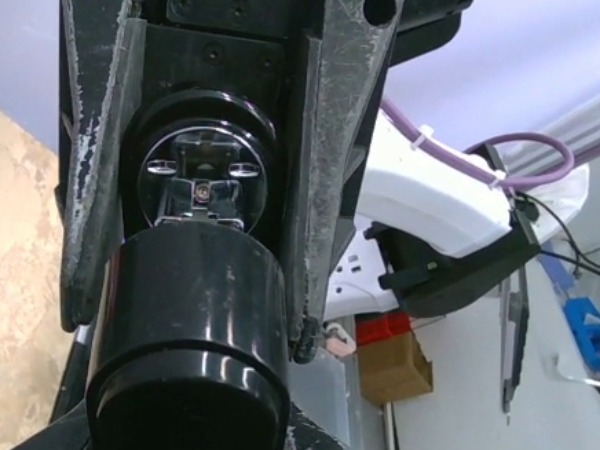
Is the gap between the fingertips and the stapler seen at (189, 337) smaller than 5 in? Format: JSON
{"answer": true}
